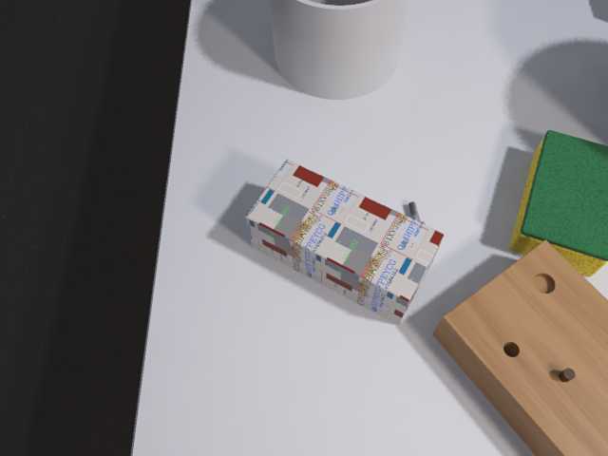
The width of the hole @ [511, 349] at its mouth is 0.01 metres.
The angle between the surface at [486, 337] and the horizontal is 0 deg.
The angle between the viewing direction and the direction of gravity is 27 deg.
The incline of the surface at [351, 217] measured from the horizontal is 0 deg.
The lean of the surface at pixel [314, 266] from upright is 0 deg.
